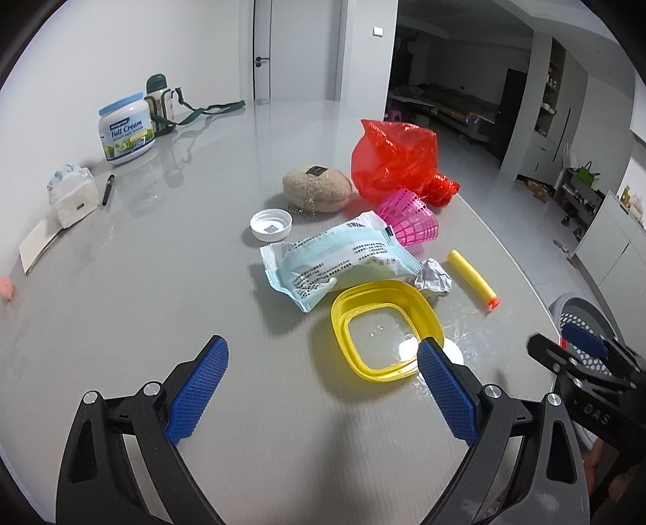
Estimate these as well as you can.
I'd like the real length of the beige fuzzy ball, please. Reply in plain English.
My estimate is 0.073 m.
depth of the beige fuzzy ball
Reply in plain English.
0.233 m from the camera.
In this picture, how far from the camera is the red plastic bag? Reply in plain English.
It's about 0.227 m away.
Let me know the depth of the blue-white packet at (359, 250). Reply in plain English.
The depth is 0.166 m.
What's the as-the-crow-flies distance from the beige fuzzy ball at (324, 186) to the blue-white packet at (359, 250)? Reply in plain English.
They're about 0.099 m apart.
